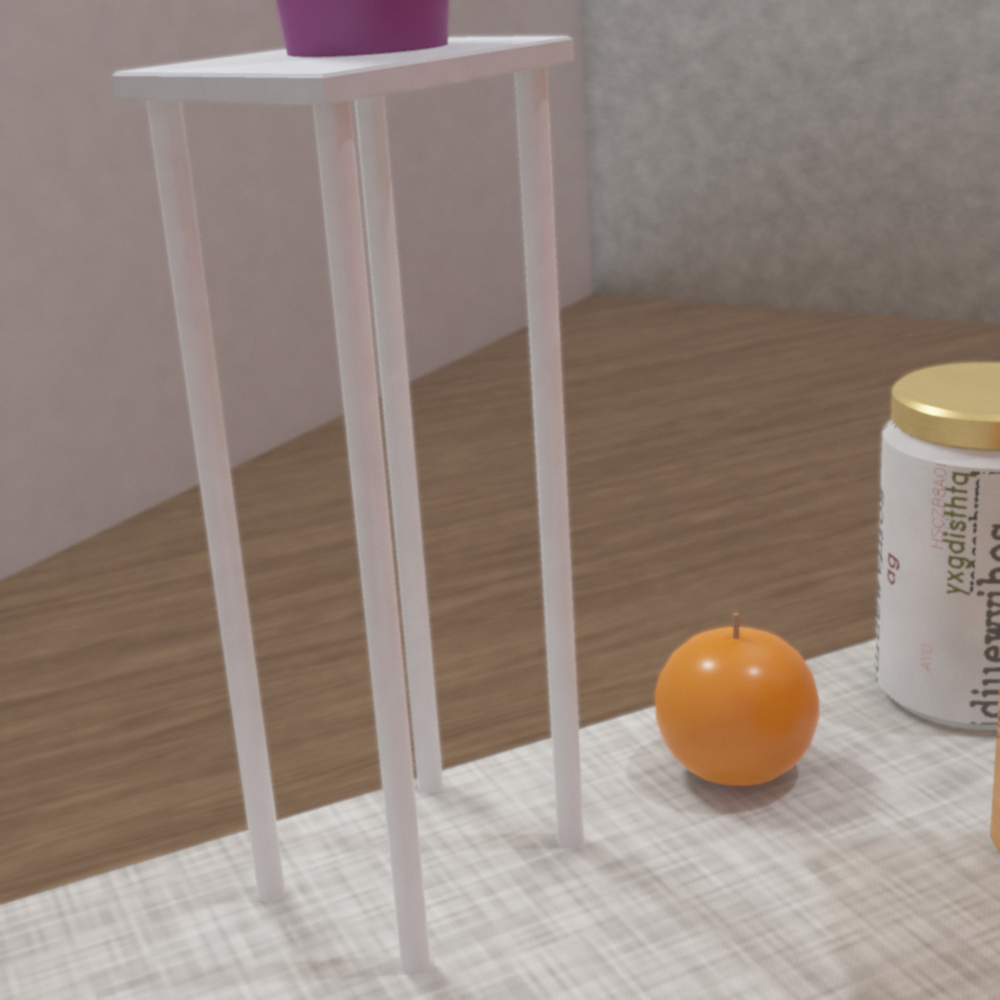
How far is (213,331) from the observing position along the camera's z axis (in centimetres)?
310.7

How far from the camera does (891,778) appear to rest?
1.946 ft

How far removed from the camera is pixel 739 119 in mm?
4110

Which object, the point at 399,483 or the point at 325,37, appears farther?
the point at 399,483

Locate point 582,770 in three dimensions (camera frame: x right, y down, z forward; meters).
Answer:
(0.034, 0.110, 0.613)

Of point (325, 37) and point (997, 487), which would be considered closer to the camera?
point (325, 37)

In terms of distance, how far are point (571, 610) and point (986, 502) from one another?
17.6cm

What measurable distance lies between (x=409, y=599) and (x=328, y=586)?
203.8cm

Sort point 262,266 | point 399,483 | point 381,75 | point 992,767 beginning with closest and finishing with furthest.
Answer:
1. point 381,75
2. point 399,483
3. point 992,767
4. point 262,266

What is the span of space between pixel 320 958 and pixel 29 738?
176.0cm

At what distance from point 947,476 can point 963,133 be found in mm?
3507

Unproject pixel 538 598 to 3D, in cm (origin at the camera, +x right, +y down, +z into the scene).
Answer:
(6.4, 16.3, 249.3)

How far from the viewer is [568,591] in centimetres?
52.6

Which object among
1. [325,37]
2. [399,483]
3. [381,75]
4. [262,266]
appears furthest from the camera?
[262,266]

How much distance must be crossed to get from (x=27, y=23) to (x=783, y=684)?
240.0cm

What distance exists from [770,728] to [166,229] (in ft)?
0.932

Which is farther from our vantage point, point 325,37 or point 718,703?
point 718,703

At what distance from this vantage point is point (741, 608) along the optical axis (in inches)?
94.85

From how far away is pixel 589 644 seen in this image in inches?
91.41

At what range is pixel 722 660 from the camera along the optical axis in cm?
57.3

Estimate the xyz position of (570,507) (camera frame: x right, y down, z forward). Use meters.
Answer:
(0.135, 0.014, 2.874)

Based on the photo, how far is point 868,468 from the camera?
2.975m

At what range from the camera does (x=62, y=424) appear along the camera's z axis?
9.142 ft
